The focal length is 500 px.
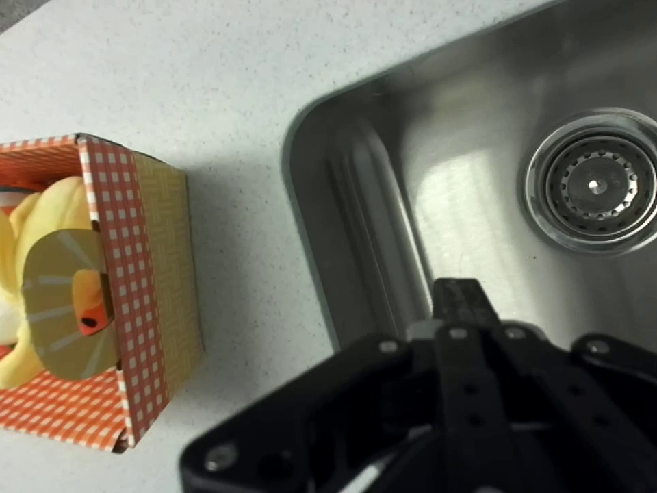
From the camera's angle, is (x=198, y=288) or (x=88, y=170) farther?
(x=198, y=288)

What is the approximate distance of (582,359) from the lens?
113 millimetres

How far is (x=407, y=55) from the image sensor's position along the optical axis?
294mm

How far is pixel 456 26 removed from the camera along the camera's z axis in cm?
27.9

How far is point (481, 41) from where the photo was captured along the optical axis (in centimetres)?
28.3

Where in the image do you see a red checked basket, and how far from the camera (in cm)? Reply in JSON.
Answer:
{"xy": [140, 287], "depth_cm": 31.3}

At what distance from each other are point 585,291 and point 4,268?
1.098ft

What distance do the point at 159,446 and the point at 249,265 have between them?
0.613 feet

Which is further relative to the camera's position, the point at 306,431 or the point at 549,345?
the point at 549,345

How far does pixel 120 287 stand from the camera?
293mm

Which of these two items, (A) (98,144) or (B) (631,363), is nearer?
(B) (631,363)

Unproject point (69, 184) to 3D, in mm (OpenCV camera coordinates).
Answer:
(-146, -35, 294)

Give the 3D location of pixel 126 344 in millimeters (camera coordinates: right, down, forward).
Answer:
(-114, 56, 295)

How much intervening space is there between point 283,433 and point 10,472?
0.56 meters

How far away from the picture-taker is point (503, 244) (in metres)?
0.31

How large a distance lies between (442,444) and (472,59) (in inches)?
10.45

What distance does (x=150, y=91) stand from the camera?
0.38 meters

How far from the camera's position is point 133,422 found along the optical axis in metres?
0.29
